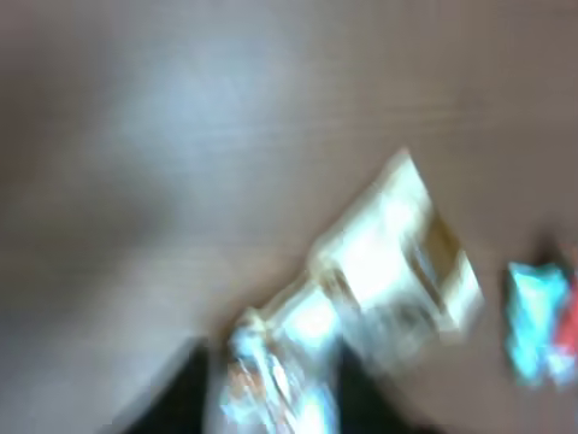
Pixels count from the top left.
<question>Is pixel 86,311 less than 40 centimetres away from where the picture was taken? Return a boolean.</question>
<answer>true</answer>
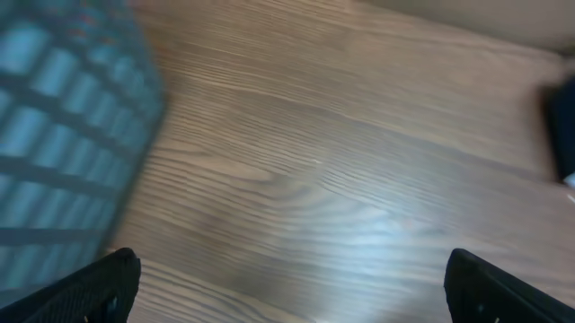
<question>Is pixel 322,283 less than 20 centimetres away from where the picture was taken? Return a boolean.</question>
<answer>false</answer>
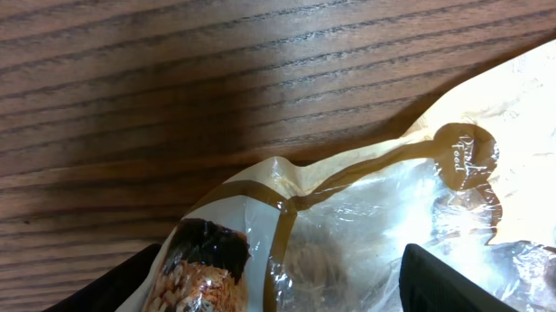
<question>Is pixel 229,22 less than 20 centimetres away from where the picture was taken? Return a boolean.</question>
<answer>true</answer>
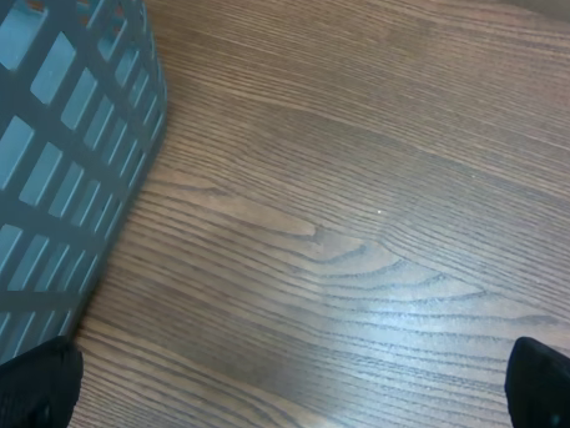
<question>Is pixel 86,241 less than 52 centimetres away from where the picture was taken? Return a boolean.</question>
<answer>true</answer>
